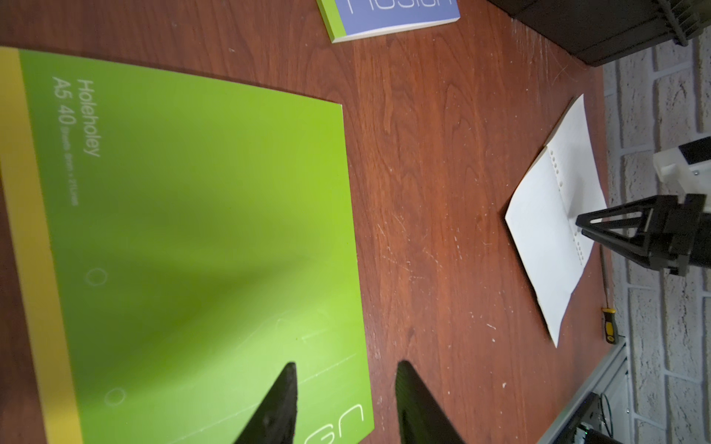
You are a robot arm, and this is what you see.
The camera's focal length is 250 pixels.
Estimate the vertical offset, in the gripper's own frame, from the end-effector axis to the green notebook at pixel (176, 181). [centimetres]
up 5.2 cm

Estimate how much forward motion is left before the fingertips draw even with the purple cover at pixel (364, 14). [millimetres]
approximately 156 mm

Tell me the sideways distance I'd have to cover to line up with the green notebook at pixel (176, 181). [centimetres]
left 8.4 cm

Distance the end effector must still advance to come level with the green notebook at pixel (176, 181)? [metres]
approximately 0.054 m

